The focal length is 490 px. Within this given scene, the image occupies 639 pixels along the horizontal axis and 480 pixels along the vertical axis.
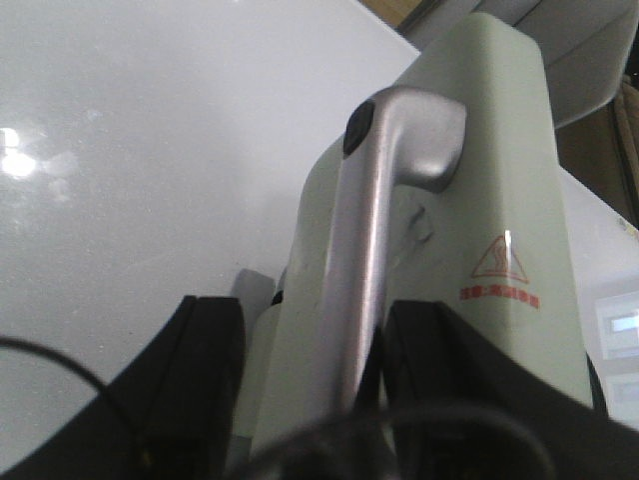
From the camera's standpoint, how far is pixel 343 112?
510mm

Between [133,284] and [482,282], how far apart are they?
0.238m

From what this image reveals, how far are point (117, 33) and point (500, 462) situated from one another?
1.290ft

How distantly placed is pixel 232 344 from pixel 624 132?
1.722 metres

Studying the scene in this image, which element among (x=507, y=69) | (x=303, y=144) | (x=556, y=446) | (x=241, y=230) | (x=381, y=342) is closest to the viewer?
(x=556, y=446)

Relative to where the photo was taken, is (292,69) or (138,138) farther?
(292,69)

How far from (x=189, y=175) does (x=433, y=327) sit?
0.987ft

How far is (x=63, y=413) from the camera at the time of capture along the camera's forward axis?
0.268m

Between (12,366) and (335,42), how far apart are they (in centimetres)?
43.2

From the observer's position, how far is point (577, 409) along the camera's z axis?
2.79 inches

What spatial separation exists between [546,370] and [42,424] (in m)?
0.251

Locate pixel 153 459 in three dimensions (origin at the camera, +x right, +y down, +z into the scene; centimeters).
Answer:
(-2.3, 3.3, 6.7)

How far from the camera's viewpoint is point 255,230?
0.389 m

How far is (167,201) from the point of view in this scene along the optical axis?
35.0 cm

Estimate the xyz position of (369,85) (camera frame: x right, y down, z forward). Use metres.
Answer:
(0.056, -0.150, 0.556)

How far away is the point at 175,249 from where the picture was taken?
34.1 cm

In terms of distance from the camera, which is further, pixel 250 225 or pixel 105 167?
pixel 250 225

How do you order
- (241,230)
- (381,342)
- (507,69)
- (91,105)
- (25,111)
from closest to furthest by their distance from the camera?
(381,342) < (507,69) < (25,111) < (91,105) < (241,230)

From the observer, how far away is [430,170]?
17.3 centimetres

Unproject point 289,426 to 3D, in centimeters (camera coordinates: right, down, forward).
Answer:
(-1.2, 7.9, 18.6)

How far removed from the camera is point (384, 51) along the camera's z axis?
60.0 cm

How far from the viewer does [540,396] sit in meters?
0.073

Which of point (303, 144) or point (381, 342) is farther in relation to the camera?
point (303, 144)
